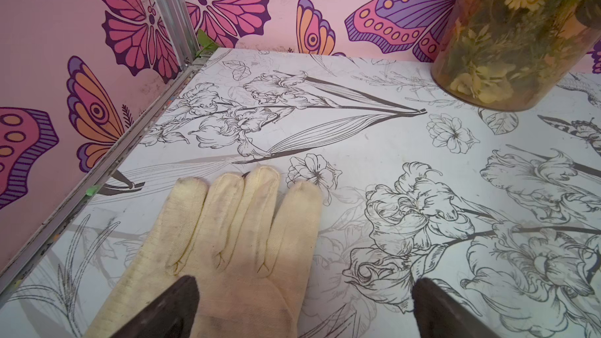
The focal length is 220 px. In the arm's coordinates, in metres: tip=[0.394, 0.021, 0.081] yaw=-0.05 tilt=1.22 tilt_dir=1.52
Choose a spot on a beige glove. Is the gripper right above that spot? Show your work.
Beige glove: pixel (209, 239)
Where the gripper would land: (305, 323)
Error right in the image ≈ -0.075 m
Error up in the image ≈ 0.050 m
Image right, in the arm's axes = (cos(yaw), sin(yaw)) = (cos(-0.05), sin(-0.05)) = (0.999, -0.050)
Image up, in the arm's axes = (-sin(yaw), cos(yaw)) = (0.050, 0.999)
Move = error right × image right + error up × image up = -0.075 × (0.999, -0.050) + 0.050 × (0.050, 0.999) = (-0.072, 0.054) m
New position = tip + move = (0.394, 0.021) + (-0.072, 0.054) = (0.322, 0.075) m
Length of the move = √((-0.072)² + 0.054²) = 0.090 m
Lined up (within 0.02 m)? 0.090 ≥ 0.02, so no
